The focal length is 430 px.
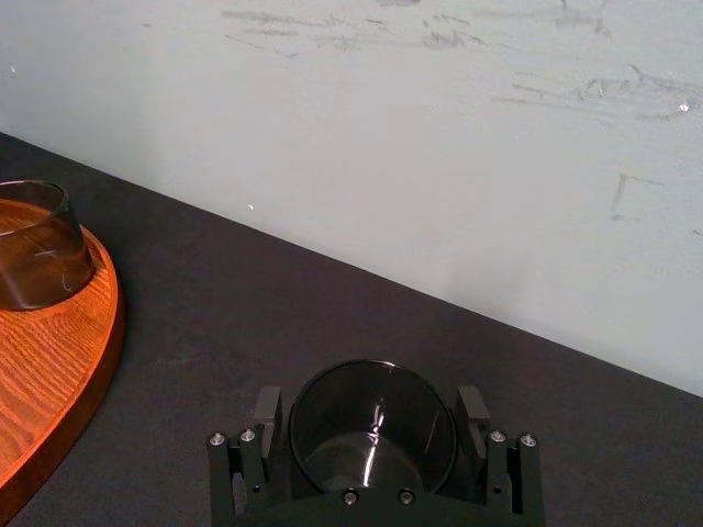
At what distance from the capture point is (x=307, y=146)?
1.054 ft

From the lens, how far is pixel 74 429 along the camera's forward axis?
0.219 m

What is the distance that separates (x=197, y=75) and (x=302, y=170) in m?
0.111

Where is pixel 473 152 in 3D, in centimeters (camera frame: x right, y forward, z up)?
(7.5, 26.9, 7.4)

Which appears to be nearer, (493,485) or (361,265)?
(493,485)

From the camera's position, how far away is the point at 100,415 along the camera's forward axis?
232 mm

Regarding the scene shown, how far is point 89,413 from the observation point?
230mm

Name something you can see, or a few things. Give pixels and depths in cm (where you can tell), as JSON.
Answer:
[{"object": "table", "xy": [210, 290], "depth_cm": 31.8}, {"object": "glass", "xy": [372, 445]}]

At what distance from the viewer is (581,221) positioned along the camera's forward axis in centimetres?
26.2

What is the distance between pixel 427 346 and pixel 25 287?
0.261 metres

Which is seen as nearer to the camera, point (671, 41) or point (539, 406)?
point (671, 41)

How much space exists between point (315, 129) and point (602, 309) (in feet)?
0.760

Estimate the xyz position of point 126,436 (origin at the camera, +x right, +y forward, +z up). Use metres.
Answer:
(-0.118, 0.223, -0.087)

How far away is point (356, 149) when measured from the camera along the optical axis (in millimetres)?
304

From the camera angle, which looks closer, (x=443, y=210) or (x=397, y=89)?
(x=397, y=89)

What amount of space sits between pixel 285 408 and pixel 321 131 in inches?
7.50

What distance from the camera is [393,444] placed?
21.9 centimetres

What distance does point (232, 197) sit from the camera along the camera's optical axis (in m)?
0.383
